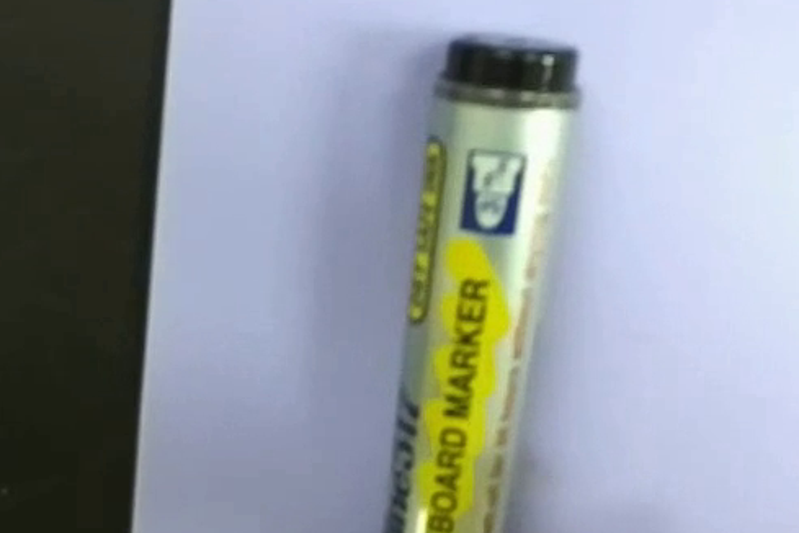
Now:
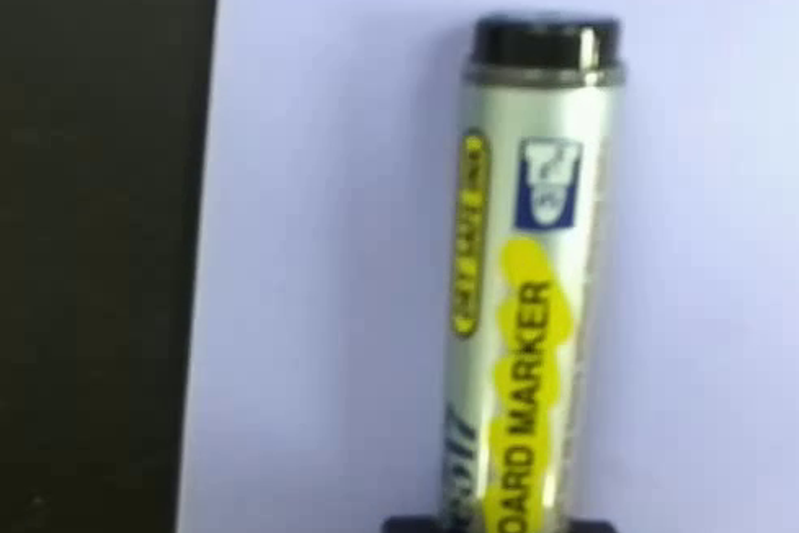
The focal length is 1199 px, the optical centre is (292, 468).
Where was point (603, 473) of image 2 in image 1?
[540, 462]
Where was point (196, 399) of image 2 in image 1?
[151, 399]
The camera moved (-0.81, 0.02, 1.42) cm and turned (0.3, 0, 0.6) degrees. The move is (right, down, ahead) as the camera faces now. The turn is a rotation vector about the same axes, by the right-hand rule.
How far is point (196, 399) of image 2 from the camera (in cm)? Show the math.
Same point in image 1: (151, 399)
Lens distortion: small
With the camera's turn undone = (151, 399) rotated by (-0.3, 0, -0.6) degrees = (150, 407)
Disparity in x = 150 - 196 = -46 px
Pixels from centre = 150 - 292 = -142 px
Depth = (focal length * move right - pixels from centre * move ahead) / disparity = (1199 * (-0.81) - (-142) * 1.42) / (-46) = (-971.19 - (-201.64)) / (-46) = -769.55 / (-46) = 16.7 cm
